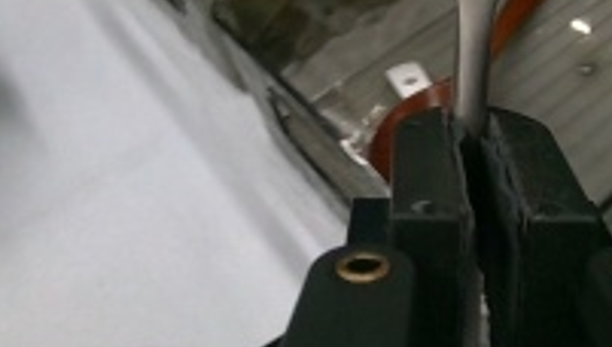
(1) Looking at this photo, what's the depth of the spot at column 576, row 13? I need it in centimetres. Round it.
Solution: About 30 centimeters
(2) Order the spot at column 83, row 89 and the spot at column 235, row 302 by distance to the camera: which is closest?
Solution: The spot at column 235, row 302
(3) Depth reading at the spot at column 357, row 159? I need it in centimetres. Round it.
Solution: About 19 centimeters
(4) Which is farther from the spot the photo was taken from, the spot at column 102, row 339 or the spot at column 433, row 278?
Solution: The spot at column 102, row 339
(5) distance from camera to the spot at column 446, row 269? I need it in centimetres. Round it.
Solution: About 7 centimeters
